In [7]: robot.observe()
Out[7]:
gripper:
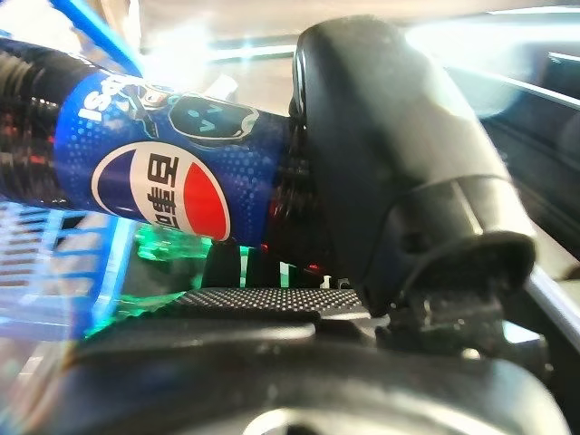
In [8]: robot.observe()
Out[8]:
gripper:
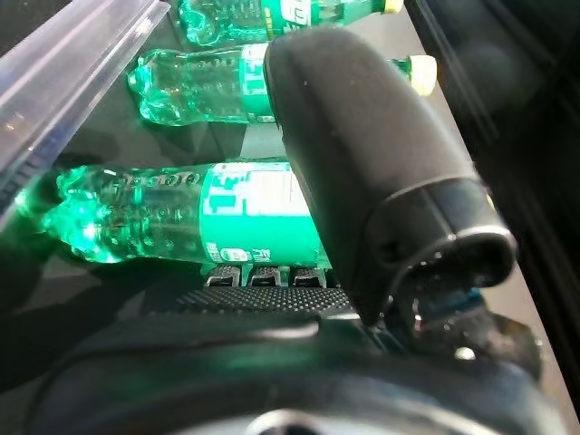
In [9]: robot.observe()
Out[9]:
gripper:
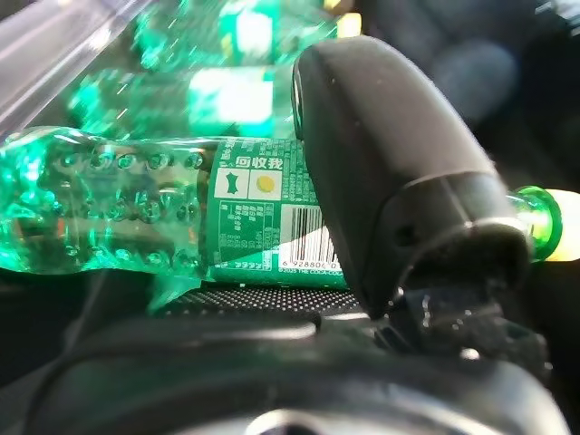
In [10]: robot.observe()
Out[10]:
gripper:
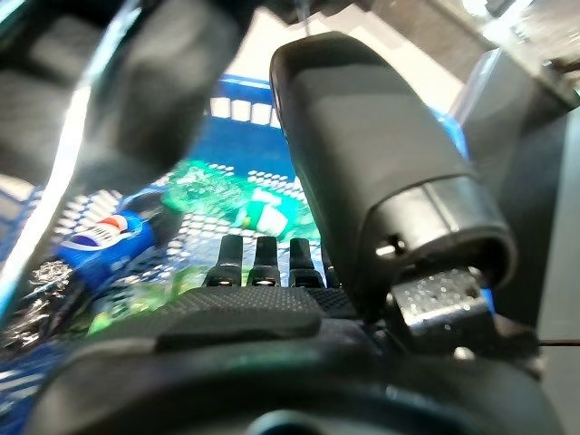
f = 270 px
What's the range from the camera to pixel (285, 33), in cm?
78
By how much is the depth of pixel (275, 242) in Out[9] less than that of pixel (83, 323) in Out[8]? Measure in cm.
7
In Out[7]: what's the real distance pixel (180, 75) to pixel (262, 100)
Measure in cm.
36
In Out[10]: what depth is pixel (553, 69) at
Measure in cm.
86
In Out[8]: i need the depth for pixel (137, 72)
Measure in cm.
21
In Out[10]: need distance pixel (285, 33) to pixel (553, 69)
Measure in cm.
87
